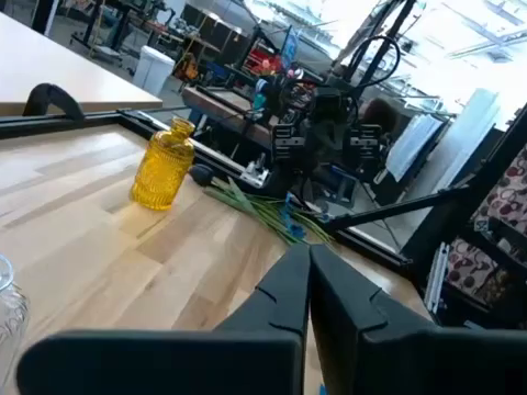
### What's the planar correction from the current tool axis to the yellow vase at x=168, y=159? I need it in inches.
6.4 inches to the left, 2.3 inches down

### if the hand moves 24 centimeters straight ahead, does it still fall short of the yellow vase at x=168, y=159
yes

